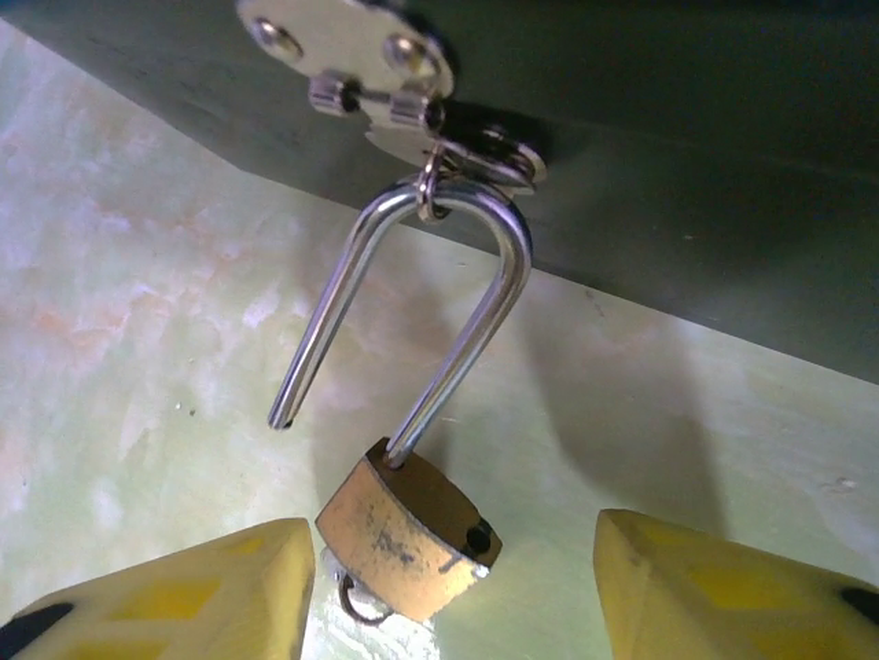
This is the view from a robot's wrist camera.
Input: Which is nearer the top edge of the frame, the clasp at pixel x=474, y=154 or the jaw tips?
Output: the clasp at pixel x=474, y=154
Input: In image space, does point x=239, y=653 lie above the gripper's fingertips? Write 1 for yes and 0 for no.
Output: 0
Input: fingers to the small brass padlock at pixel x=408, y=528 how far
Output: 0.008 meters
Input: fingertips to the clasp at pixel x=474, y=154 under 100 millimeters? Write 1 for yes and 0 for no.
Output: 1
